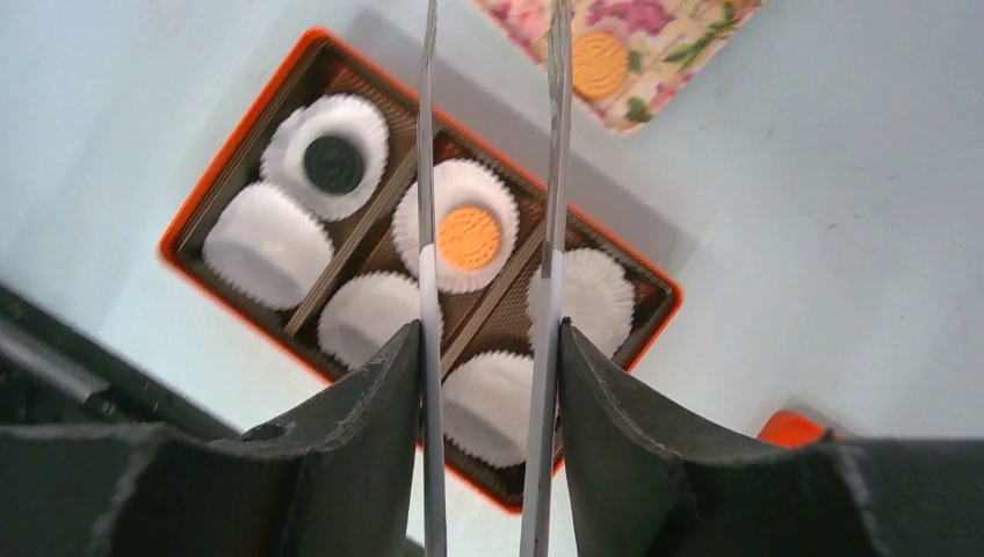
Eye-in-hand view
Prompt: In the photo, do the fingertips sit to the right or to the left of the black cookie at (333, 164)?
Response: right

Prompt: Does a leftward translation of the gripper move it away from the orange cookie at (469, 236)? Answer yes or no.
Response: no

